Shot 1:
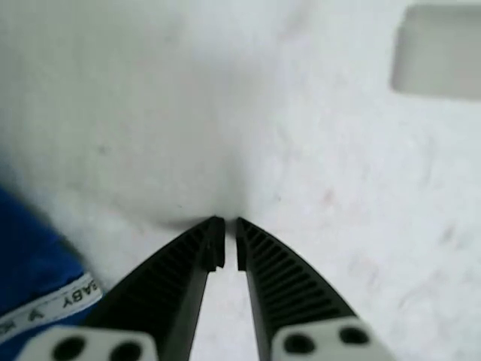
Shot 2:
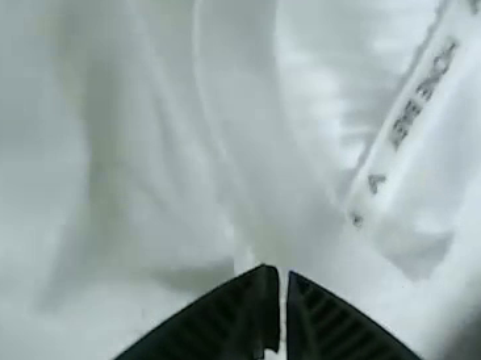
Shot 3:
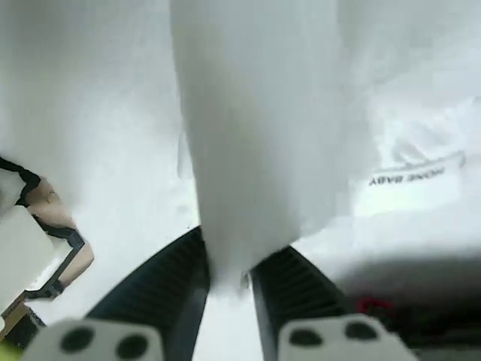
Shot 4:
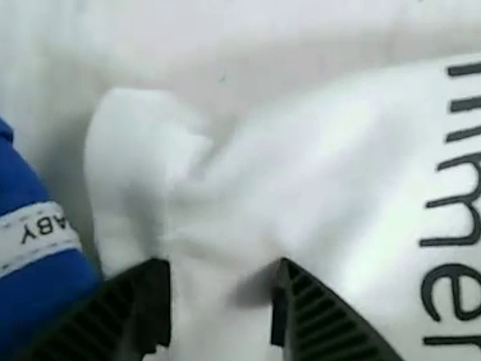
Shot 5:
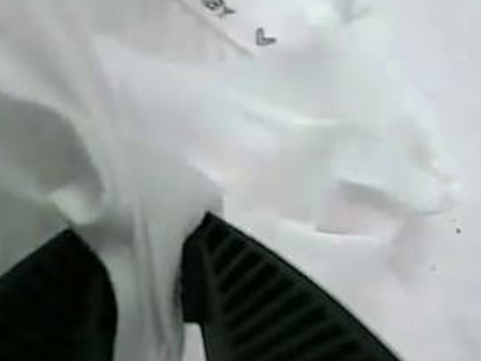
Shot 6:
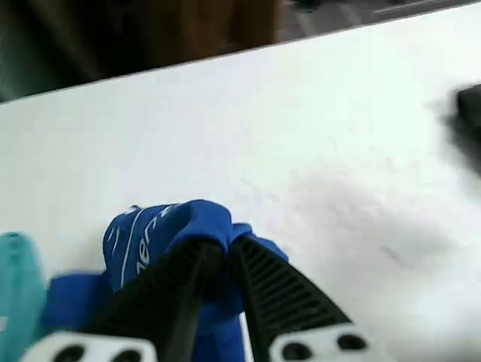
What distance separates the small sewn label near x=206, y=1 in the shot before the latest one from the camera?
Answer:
19.6 centimeters or so.
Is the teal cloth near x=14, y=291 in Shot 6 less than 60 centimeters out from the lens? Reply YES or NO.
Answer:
YES
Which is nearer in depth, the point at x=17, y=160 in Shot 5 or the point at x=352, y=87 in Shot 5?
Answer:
The closer one is the point at x=17, y=160 in Shot 5.
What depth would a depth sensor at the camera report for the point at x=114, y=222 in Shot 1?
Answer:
The depth is 16.2 centimeters.
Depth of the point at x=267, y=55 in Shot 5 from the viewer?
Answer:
19.6 centimeters, roughly.
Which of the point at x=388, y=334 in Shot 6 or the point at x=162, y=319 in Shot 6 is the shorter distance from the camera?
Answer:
The point at x=162, y=319 in Shot 6 sits closer.
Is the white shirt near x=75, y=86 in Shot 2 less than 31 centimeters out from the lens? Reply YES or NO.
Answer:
YES
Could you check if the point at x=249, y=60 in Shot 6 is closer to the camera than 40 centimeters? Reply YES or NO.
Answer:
NO
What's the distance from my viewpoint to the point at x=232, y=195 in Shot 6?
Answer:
Close to 38.0 centimeters.
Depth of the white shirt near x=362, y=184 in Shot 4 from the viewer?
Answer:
I'd estimate 13.7 centimeters.
